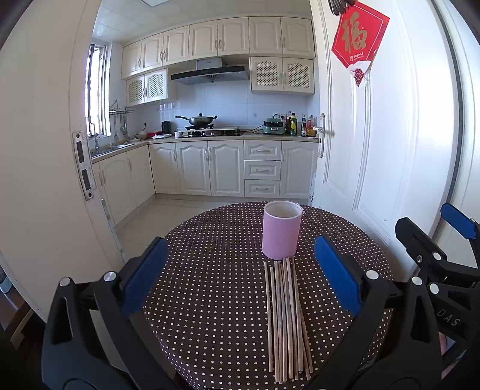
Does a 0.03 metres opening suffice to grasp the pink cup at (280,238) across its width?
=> nope
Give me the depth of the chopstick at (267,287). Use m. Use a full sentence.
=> The chopstick at (267,287) has a depth from the camera of 0.286 metres.
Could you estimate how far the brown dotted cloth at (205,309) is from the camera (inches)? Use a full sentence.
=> The brown dotted cloth at (205,309) sits 9.8 inches from the camera.
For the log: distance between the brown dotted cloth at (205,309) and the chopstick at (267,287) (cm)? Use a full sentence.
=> The brown dotted cloth at (205,309) and the chopstick at (267,287) sit about 11.1 centimetres from each other.
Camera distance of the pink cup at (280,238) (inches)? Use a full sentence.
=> The pink cup at (280,238) sits 13.4 inches from the camera.
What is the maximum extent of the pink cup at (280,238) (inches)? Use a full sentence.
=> The true length of the pink cup at (280,238), not its pixel size, is 4.9 inches.
